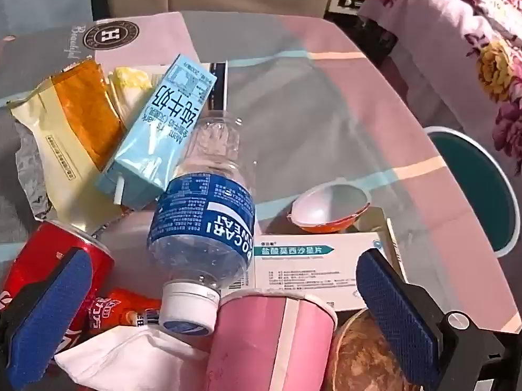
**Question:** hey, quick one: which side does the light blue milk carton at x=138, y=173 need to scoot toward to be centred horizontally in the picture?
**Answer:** right

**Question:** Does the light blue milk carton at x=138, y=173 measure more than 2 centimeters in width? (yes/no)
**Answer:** Yes.

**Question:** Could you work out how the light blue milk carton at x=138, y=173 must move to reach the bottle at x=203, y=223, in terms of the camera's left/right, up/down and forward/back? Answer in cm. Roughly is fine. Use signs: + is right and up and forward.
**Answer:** +4, -3, -2

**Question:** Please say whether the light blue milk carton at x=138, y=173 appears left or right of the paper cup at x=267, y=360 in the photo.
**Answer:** left

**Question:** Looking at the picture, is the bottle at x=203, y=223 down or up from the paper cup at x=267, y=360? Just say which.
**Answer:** up

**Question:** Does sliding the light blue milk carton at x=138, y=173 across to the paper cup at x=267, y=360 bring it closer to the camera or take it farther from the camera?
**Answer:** closer

